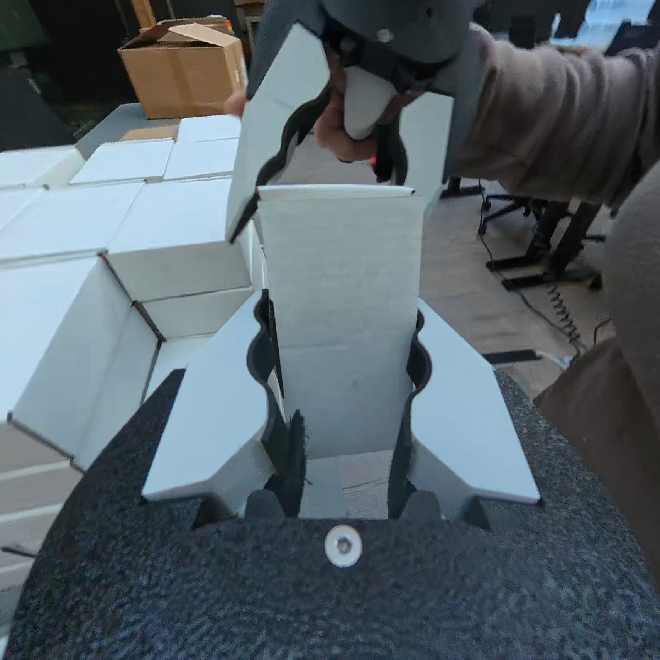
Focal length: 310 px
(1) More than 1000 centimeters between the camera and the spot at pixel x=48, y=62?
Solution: No.
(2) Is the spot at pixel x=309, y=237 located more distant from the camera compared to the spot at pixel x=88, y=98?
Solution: No.
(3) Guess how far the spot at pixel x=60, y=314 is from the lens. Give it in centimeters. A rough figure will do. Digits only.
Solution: 21
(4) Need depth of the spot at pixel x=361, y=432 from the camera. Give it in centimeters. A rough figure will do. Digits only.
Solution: 13
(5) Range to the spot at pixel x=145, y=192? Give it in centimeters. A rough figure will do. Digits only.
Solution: 35
